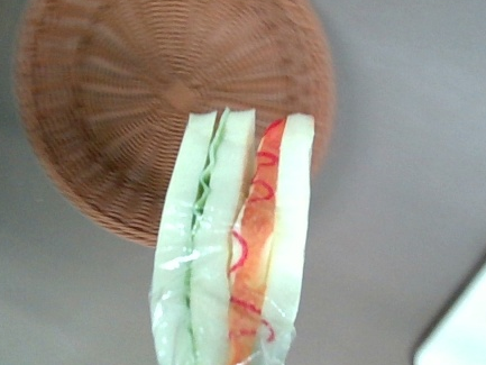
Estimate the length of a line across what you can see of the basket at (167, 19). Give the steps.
Real size ≈ 28.8 cm
Edge pixels: (28, 133), (310, 5)
Apparent size = √((310 − 28)² + (133 − 5)²) = 310 px
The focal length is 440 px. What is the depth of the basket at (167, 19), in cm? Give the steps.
Distance = focal length × real size / apparent size = 440 × 28.8 / 310 = 40.9 cm
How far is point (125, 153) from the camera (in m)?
0.452
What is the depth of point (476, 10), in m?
0.395
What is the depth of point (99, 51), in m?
0.424
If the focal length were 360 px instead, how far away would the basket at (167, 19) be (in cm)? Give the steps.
Distance = focal length × real size / apparent size = 360 × 28.8 / 310 = 33.4 cm
